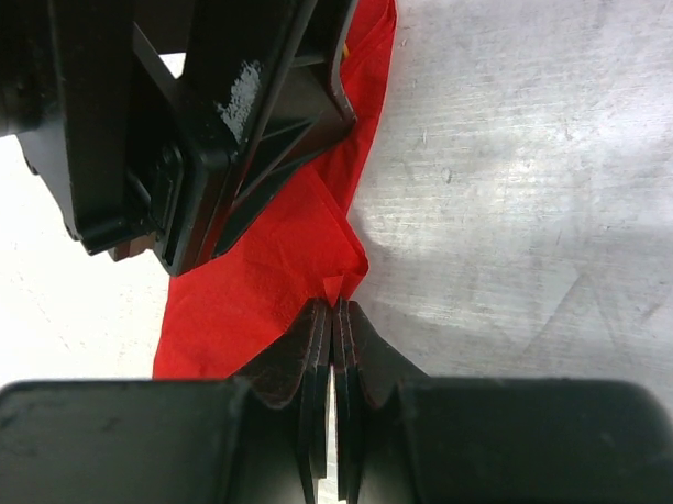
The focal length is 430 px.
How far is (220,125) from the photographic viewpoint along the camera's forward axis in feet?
0.254

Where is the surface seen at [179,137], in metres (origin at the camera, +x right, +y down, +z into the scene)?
(-0.028, -0.021, 0.077)

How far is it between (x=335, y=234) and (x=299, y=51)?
8.0cm

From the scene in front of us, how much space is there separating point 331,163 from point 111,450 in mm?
134

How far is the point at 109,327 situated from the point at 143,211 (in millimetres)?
152

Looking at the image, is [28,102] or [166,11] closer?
[28,102]

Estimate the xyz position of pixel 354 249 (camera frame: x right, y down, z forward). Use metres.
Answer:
(0.007, -0.001, 0.157)

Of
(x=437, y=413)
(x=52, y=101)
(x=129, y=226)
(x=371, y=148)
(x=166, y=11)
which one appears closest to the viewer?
(x=437, y=413)

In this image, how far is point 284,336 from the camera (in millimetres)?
104

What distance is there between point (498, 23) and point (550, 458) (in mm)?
148

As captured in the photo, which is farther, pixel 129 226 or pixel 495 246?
pixel 495 246

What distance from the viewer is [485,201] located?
146 mm

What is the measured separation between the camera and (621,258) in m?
0.130

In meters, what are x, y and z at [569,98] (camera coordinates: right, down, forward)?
(0.073, -0.048, 0.134)

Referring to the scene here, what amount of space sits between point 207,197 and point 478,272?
99mm

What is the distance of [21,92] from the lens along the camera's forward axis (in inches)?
2.64

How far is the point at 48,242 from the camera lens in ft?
0.793

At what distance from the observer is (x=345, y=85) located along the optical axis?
153mm

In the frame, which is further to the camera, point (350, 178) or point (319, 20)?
point (350, 178)

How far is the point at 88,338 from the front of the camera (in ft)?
0.759

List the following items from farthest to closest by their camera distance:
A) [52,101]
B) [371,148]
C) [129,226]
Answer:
1. [371,148]
2. [129,226]
3. [52,101]

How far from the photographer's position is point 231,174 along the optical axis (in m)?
0.082

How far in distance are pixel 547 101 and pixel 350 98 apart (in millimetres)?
65
